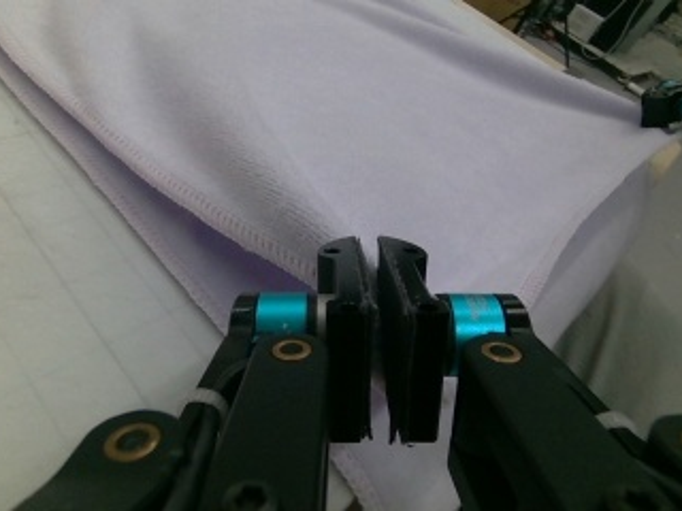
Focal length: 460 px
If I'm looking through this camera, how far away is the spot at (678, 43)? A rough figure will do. 3.55 meters
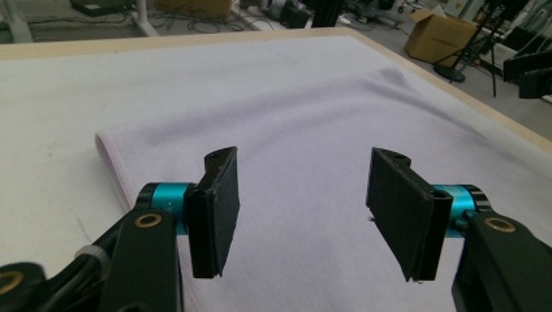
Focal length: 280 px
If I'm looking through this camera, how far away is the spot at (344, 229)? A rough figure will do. 0.20 meters
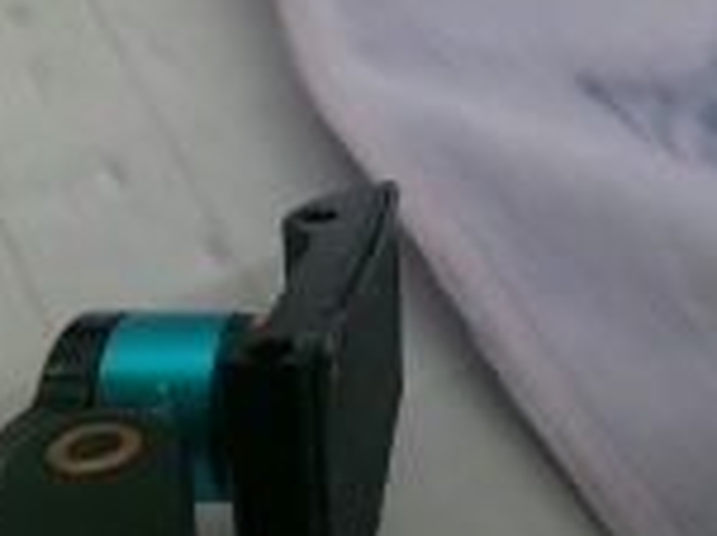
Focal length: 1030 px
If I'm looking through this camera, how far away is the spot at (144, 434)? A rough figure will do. 0.07 meters
